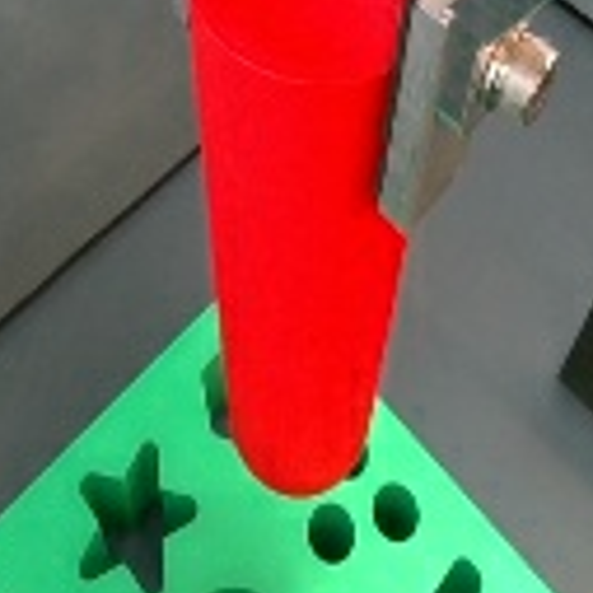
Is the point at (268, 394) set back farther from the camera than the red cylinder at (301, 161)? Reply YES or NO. YES
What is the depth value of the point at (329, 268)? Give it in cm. 16.2 cm
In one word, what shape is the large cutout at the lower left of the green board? Star
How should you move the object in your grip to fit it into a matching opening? Align it, then lower gently
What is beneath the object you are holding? A green board with holes
